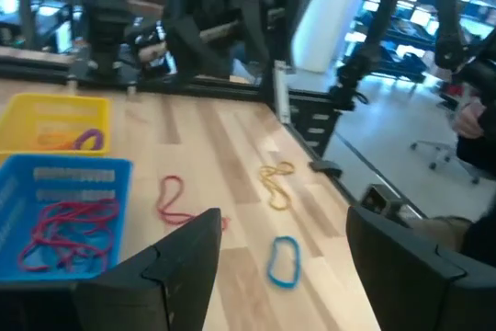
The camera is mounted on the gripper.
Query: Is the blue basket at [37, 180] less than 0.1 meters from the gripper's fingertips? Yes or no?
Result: No.
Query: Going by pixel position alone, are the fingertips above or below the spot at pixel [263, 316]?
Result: In the 2D image, the fingertips are above the spot at pixel [263, 316].
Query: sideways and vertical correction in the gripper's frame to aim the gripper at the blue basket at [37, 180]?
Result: It's 0.245 meters to the left and 0.062 meters down.
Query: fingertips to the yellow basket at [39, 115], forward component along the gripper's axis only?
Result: Close to 0.314 meters.
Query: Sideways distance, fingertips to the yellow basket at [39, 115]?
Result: About 0.320 meters to the left, I think.
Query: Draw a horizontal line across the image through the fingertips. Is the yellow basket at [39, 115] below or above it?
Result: In the image, the yellow basket at [39, 115] is above the fingertips.
